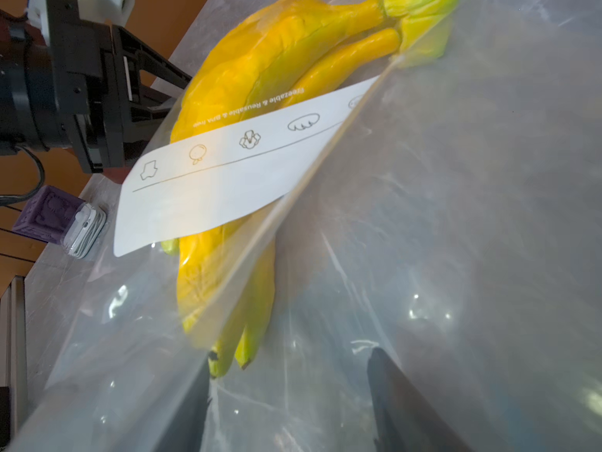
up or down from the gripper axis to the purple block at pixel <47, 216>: Down
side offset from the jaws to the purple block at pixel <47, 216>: 31.8 cm left
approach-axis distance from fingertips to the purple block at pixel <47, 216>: 23.7 cm
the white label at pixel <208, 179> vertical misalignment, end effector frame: 4.5 cm up
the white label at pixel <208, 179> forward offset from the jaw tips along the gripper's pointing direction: 5.9 cm
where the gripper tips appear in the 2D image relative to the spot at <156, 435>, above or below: Above
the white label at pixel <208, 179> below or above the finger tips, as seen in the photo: Above
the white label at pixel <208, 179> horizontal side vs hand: Left
